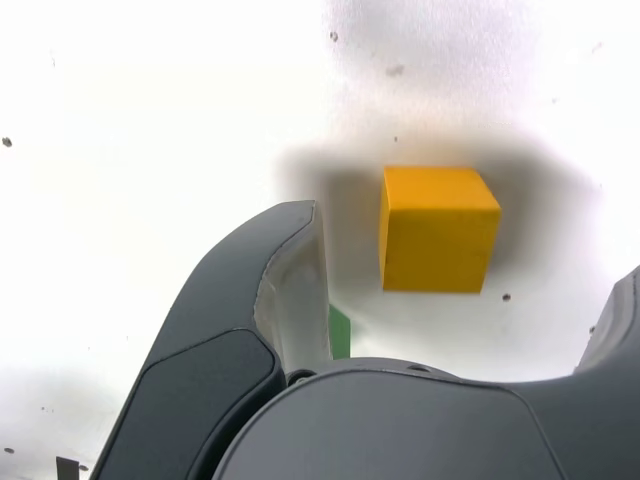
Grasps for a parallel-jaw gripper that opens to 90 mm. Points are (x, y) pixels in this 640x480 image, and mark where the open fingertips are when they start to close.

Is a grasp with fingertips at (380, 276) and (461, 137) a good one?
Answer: Yes

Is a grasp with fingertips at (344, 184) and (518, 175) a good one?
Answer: Yes

